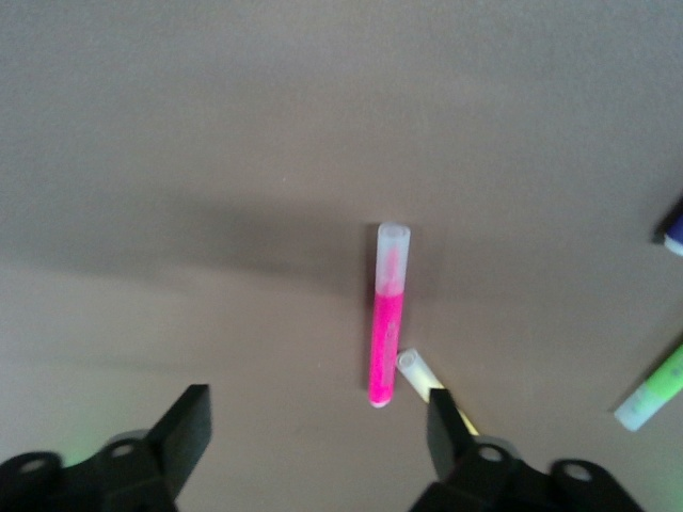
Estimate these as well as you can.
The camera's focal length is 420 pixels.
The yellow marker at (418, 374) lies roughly 0.12 meters from the fingertips.
